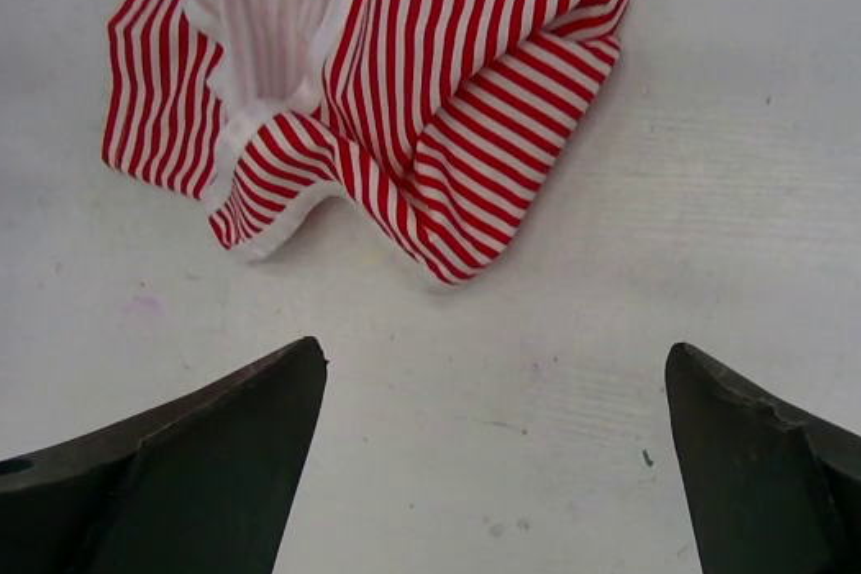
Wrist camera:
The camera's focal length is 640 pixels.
Q1. How far does the hand have to reach forward to get level with the striped cloth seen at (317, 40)? In centimetres, please.
A1. 22.1 centimeters

Q2. How far does the striped cloth sit to either side of the jaws? In centimetres, please.
A2. left 9.9 centimeters

